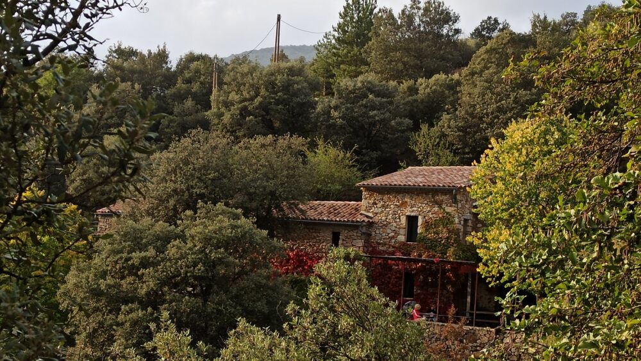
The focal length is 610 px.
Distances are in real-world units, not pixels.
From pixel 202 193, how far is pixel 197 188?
25 centimetres

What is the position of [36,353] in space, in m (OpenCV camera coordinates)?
(-1.18, 0.72, 2.52)

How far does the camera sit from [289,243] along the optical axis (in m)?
24.5

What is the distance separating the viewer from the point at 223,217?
1605 cm

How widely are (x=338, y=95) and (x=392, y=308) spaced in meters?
29.9

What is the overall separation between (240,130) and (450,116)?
1207cm

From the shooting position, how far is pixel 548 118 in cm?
716

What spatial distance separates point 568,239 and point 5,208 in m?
4.10

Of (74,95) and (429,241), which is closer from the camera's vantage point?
(74,95)

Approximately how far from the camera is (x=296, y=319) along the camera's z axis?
7.79 metres

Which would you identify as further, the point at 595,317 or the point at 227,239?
the point at 227,239

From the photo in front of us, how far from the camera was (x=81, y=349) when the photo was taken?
13625 mm

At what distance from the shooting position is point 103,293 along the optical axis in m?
14.6

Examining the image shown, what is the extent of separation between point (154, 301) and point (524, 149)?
1006 cm

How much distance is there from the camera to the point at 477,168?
17406 mm

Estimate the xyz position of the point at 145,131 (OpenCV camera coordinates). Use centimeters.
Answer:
(-70, -20, 244)

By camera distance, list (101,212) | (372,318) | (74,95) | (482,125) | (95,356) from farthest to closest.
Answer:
(482,125) → (101,212) → (95,356) → (372,318) → (74,95)

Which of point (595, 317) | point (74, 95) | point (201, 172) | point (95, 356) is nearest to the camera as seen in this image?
point (74, 95)

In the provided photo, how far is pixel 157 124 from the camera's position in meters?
42.4

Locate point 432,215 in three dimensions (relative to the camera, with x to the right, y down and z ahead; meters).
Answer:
(4.28, 1.35, 23.34)

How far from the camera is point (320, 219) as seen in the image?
2398 cm

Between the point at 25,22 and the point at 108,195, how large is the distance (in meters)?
0.85

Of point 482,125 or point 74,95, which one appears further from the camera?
point 482,125
